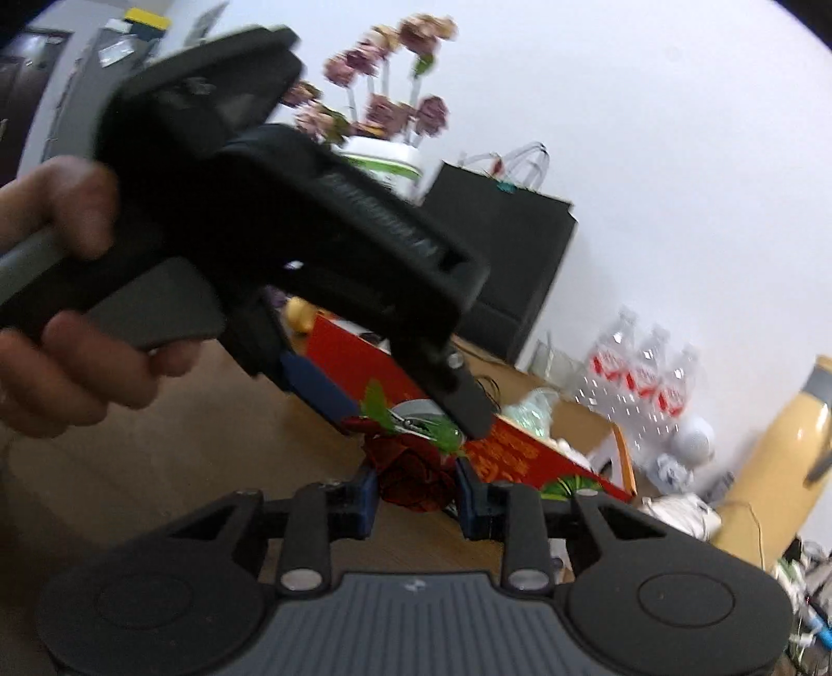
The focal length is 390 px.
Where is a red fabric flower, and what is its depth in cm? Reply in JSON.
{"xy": [417, 477], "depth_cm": 12.6}
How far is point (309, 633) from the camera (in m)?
0.044
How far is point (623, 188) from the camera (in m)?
0.563
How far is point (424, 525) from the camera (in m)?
0.259
